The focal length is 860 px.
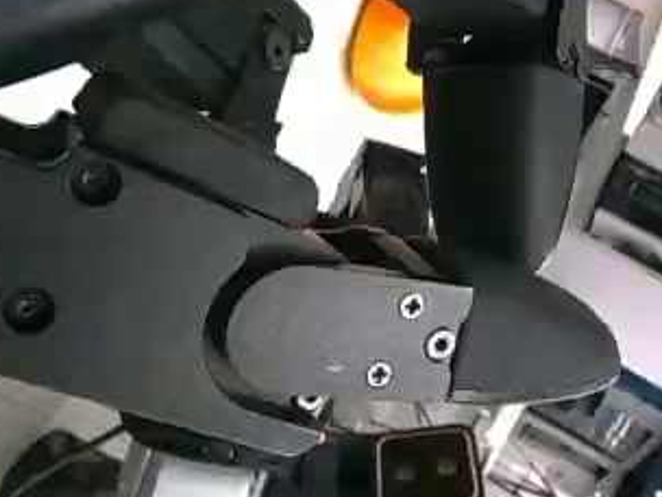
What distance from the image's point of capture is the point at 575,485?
5.246m

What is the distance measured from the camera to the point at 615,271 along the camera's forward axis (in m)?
3.363

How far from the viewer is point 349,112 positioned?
48.5 cm

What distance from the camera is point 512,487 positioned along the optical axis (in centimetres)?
530.4

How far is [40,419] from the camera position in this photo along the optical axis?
174.8 centimetres

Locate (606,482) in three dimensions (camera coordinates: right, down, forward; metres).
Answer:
(1.679, 1.435, 5.217)

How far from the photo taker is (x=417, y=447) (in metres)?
0.403

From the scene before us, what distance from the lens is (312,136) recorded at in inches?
18.10

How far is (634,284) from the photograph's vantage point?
3.313 m

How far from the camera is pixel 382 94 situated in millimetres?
440

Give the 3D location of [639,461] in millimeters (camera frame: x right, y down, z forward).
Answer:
(1907, 1326, 5259)
